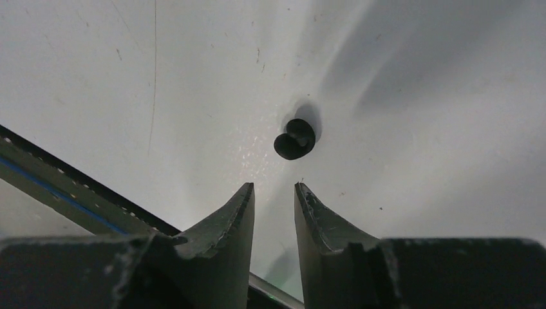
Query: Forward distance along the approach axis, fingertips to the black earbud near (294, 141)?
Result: 3.3 centimeters
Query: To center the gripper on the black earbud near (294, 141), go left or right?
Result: right
